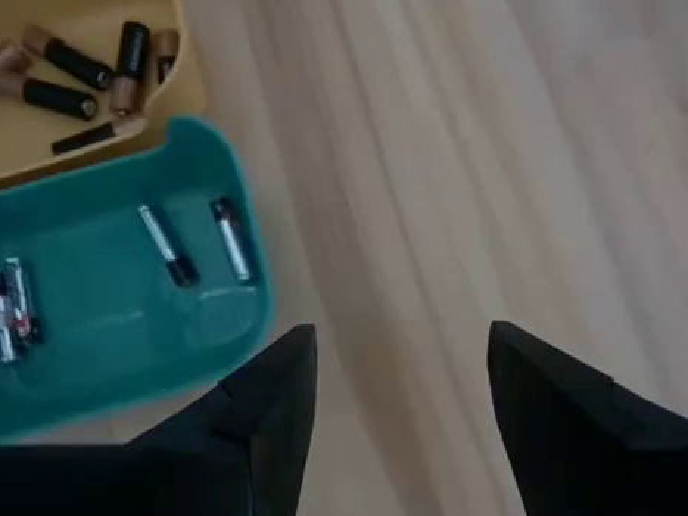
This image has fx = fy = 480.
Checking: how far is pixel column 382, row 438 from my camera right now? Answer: 22.1 centimeters
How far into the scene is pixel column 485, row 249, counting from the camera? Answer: 23.5 centimeters
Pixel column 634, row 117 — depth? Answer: 24.4 centimeters
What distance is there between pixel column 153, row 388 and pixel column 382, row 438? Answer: 10.6 centimeters
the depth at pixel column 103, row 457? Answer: 3.7 centimeters
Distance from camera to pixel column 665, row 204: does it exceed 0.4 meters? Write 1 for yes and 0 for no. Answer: 0
